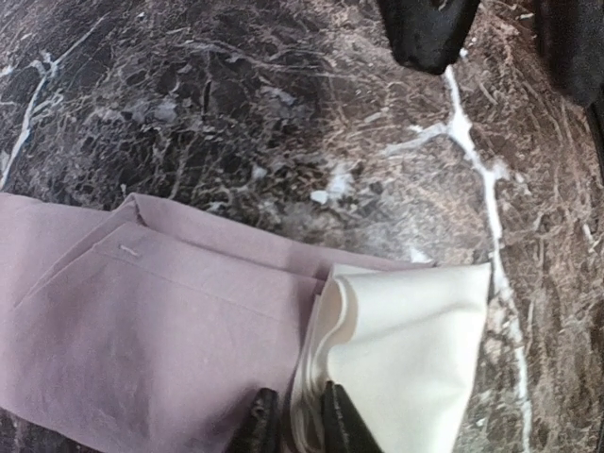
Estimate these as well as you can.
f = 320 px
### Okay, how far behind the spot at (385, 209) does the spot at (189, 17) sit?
Looks like 2.1 centimeters.

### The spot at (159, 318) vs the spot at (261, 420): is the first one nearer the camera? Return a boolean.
False

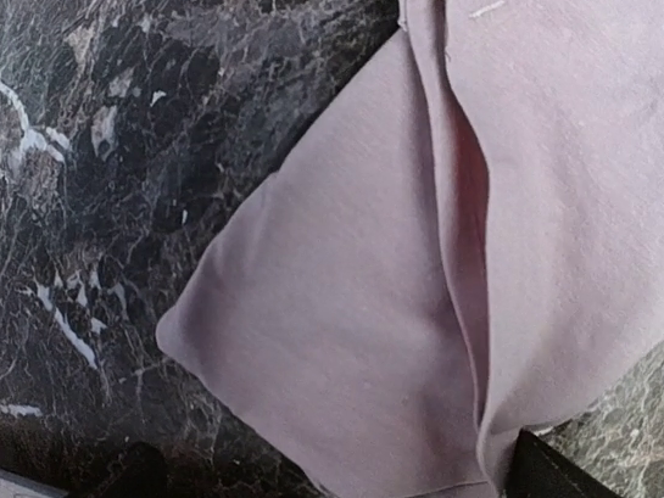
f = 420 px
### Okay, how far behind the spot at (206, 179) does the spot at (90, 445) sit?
Looks like 2.8 centimeters.

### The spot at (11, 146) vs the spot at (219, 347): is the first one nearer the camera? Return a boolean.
False

